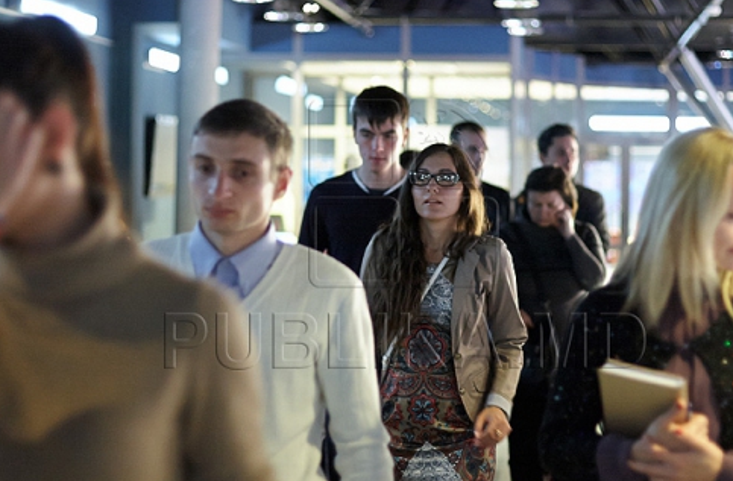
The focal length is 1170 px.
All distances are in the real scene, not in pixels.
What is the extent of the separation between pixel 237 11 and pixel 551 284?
12.3 meters

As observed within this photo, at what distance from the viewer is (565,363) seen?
71.3 inches

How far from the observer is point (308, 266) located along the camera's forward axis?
160cm

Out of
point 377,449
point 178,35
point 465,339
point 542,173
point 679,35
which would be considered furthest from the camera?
point 679,35

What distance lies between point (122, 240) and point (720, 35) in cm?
1804

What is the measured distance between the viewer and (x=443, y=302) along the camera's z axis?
2965 millimetres

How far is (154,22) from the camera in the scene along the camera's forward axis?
12365mm

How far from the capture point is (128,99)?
1049 cm

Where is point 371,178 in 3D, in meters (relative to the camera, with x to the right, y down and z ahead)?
(0.01, -0.17, 3.19)

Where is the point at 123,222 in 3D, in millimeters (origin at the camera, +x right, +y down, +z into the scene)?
(-195, -15, 945)

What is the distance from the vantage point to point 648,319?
169cm

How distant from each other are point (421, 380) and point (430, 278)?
26cm

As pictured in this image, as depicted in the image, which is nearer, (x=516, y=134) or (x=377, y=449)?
(x=377, y=449)

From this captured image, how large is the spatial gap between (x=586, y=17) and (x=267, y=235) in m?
14.1

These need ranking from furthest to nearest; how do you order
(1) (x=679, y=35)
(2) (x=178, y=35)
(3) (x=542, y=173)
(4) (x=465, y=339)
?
(1) (x=679, y=35), (2) (x=178, y=35), (3) (x=542, y=173), (4) (x=465, y=339)

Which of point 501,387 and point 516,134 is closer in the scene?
point 501,387

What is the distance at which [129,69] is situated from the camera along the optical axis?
12073 mm

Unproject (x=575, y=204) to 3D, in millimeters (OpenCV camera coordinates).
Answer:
(835, -145, 4651)

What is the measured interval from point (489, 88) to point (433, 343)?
47.2 ft

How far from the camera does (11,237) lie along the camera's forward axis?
0.88 metres

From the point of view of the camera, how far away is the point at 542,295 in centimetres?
446

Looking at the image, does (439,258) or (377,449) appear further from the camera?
(439,258)

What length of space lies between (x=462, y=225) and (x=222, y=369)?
2120 mm
